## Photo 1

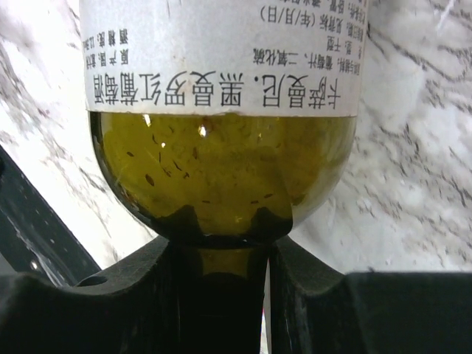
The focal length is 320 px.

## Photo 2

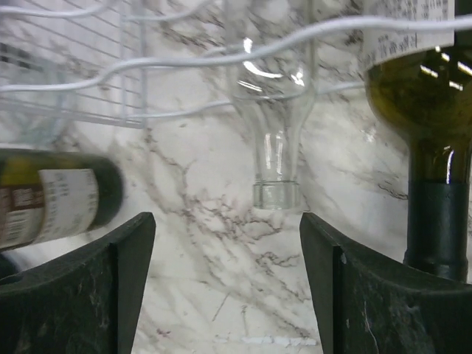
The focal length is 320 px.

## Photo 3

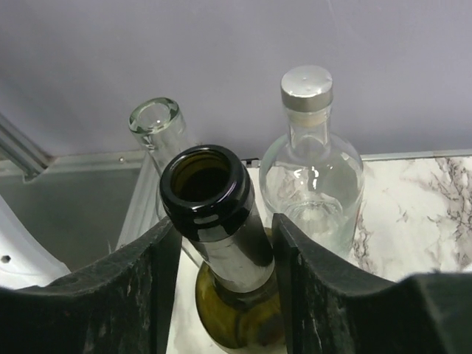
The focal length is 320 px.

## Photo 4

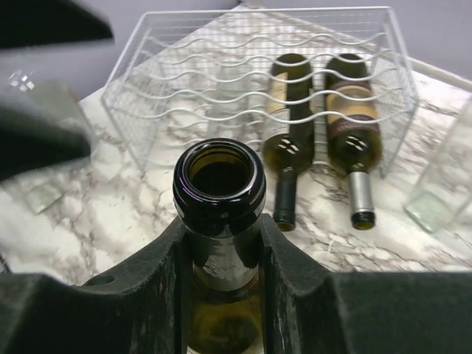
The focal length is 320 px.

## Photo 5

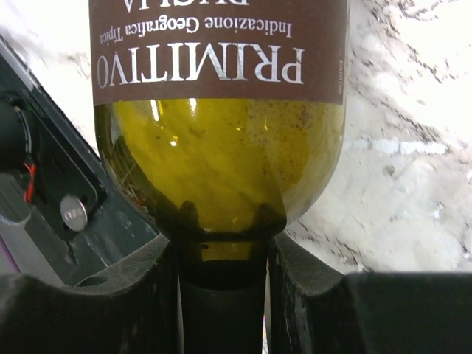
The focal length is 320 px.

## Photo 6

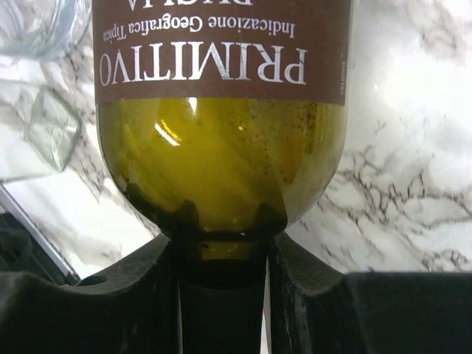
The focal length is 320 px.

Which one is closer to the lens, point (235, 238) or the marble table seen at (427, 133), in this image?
point (235, 238)
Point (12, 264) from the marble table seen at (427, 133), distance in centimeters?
~32 cm
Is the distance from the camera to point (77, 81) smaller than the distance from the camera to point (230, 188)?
no
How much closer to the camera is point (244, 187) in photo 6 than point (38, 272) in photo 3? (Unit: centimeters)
16 cm
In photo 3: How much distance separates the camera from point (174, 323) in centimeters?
~36 cm
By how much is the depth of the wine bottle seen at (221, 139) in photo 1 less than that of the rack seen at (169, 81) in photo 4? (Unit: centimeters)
57 cm
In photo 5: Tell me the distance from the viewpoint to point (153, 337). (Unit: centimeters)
~8 cm
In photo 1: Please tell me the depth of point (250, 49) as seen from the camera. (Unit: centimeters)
~6 cm
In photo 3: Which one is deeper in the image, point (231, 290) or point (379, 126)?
point (379, 126)
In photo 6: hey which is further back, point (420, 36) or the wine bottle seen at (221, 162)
point (420, 36)
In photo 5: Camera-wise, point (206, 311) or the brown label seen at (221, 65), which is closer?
the brown label seen at (221, 65)
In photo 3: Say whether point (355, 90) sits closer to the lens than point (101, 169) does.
yes
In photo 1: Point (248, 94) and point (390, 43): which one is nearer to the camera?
point (248, 94)
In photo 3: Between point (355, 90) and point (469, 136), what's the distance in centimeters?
~19 cm
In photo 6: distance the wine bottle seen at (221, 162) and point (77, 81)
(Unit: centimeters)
~19 cm
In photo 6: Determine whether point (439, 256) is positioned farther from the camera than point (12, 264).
no
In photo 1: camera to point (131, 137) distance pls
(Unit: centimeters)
~7 cm
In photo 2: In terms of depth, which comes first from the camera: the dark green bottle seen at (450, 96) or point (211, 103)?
the dark green bottle seen at (450, 96)
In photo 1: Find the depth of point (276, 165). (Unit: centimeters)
~7 cm
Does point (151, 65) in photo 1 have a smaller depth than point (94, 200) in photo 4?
yes
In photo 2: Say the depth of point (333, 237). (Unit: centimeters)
~11 cm
